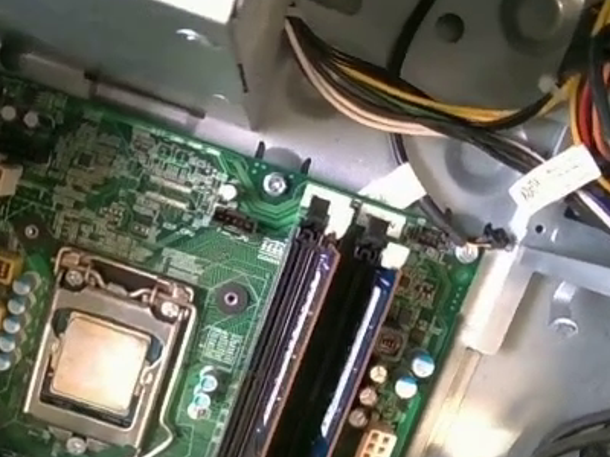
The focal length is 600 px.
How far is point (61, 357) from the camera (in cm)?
21.8
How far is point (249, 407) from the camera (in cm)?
22.2
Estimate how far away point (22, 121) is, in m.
0.203
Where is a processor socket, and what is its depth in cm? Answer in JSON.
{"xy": [104, 366], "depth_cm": 21.9}
